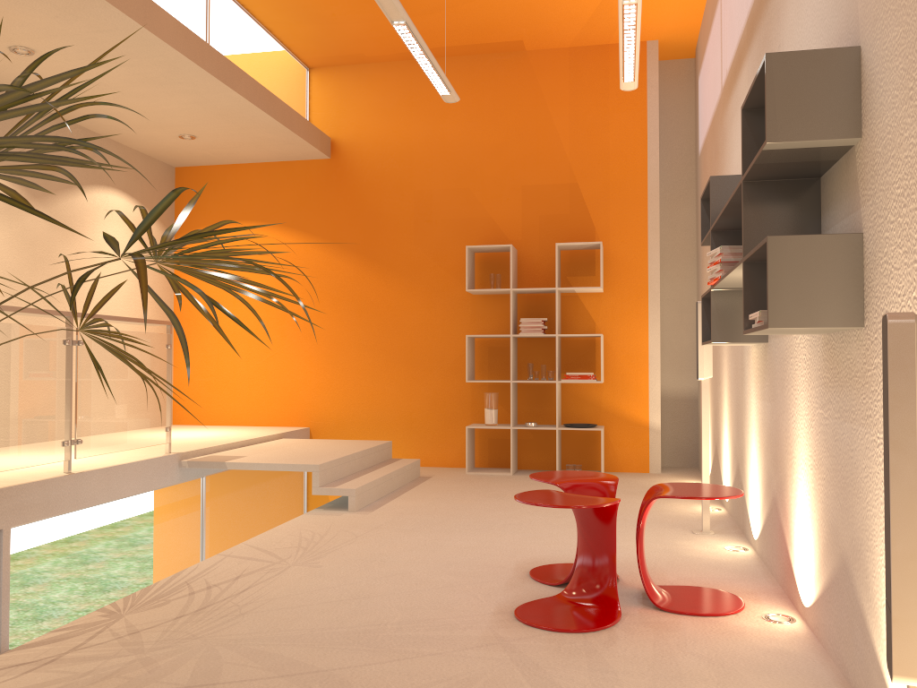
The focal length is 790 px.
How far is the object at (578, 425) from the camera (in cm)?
688.9
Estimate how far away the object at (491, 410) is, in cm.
706.4
